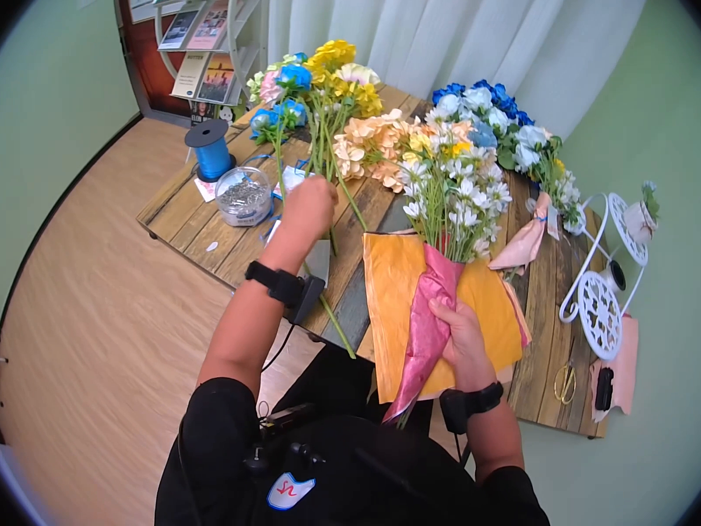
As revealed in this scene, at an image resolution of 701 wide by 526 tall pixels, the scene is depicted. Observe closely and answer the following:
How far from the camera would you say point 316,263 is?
0.428m

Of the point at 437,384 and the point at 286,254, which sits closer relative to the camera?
the point at 286,254

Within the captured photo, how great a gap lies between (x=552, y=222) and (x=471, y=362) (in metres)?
0.426

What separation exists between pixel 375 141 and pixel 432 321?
1.178ft

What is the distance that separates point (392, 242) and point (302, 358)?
0.815 meters

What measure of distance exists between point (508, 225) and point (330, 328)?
47.0cm

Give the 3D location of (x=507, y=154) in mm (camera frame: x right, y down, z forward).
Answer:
(442, -307, 621)

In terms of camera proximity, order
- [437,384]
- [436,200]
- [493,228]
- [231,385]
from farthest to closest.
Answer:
[493,228] → [436,200] → [437,384] → [231,385]

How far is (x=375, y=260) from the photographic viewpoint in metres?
0.436

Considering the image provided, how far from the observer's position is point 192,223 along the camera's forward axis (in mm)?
422

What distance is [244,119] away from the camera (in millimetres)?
573

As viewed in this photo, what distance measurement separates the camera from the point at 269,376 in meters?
0.982

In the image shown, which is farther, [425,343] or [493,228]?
[493,228]

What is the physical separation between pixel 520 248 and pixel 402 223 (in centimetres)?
25.8

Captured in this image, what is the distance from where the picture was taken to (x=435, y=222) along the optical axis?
413 millimetres

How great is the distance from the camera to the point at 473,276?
463 mm

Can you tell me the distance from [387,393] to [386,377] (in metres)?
0.024

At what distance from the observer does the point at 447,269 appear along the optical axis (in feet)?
1.227

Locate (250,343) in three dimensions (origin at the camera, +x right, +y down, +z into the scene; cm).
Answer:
(-11.3, 9.0, 27.9)

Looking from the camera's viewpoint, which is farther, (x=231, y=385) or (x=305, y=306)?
(x=305, y=306)

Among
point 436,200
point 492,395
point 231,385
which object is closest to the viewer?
point 231,385

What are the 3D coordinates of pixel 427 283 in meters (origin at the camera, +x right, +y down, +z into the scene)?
(0.110, 0.030, 0.373)

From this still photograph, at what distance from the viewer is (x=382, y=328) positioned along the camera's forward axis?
38.9cm
